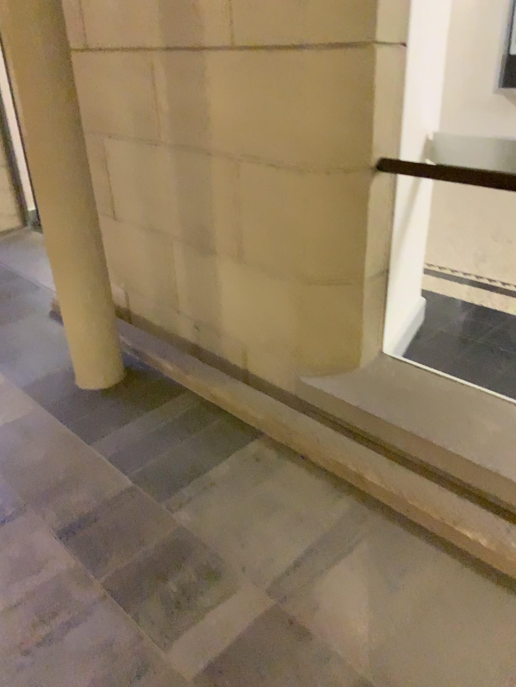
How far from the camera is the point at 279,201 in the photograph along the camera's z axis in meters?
2.11

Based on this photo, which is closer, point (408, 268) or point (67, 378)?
point (408, 268)

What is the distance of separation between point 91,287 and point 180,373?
1.71ft

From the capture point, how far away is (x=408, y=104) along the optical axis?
6.54 feet

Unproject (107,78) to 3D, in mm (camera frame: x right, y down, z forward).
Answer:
(-682, -1181, 2611)

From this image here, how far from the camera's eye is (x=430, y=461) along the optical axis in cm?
197

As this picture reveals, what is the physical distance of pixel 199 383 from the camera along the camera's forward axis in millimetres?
2422

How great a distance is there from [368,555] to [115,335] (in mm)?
1620

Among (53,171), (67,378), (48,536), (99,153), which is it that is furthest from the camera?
(99,153)

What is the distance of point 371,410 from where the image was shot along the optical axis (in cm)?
212

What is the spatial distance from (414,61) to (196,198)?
996 millimetres

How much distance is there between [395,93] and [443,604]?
1604mm

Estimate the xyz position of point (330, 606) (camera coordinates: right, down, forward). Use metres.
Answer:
(0.20, 0.72, 1.52)

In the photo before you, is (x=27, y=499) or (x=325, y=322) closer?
(x=27, y=499)

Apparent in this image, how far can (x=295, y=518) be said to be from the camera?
180 cm

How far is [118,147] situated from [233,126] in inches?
33.6

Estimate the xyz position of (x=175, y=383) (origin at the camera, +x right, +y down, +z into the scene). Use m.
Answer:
(-0.36, 0.21, 2.51)

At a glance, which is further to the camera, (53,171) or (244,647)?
(53,171)

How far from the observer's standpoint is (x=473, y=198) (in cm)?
430

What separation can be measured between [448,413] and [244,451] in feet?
2.46

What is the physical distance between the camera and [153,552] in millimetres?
1706

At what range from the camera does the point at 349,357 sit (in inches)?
90.9

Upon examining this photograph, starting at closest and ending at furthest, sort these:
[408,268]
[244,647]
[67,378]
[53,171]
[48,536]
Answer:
1. [244,647]
2. [48,536]
3. [53,171]
4. [408,268]
5. [67,378]
